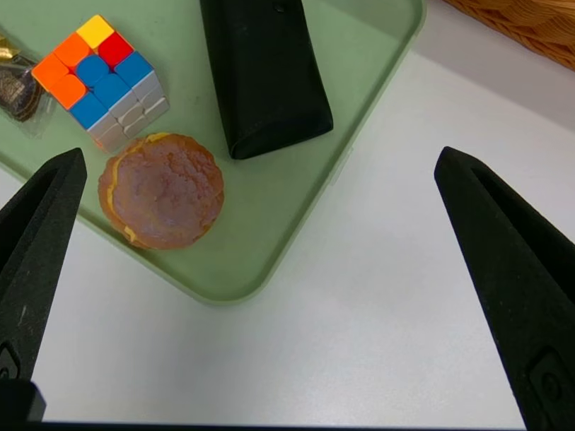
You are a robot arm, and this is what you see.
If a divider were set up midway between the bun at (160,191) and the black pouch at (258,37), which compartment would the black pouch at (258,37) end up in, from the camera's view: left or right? right
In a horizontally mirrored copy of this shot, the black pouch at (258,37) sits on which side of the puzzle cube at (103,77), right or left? left
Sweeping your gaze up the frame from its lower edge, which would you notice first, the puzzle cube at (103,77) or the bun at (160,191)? the bun
